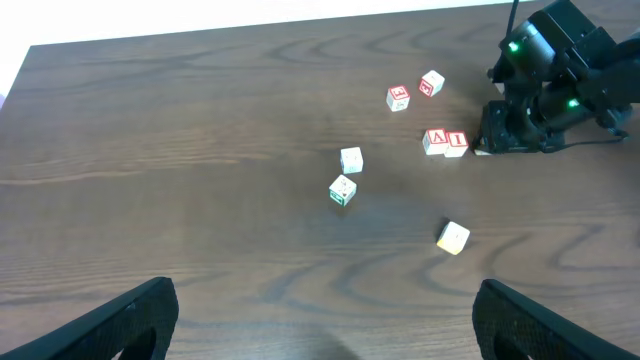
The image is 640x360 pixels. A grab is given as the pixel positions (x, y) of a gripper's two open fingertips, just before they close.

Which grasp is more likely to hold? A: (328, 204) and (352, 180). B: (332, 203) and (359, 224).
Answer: A

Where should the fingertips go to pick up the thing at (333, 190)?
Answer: [[323, 206], [360, 181]]

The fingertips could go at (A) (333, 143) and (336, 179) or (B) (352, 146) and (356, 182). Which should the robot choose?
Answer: B

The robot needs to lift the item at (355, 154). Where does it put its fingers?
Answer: [[335, 165], [366, 163]]

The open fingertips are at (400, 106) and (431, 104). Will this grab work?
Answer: No

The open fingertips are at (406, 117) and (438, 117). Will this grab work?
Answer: No

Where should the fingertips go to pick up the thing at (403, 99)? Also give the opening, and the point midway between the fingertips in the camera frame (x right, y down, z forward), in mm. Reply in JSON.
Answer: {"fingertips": [[381, 103], [412, 102]], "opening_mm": 56, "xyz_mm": [133, -139, 585]}

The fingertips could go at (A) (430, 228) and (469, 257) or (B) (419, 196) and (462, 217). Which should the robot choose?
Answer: A

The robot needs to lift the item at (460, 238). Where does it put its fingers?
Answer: [[433, 231], [467, 248]]

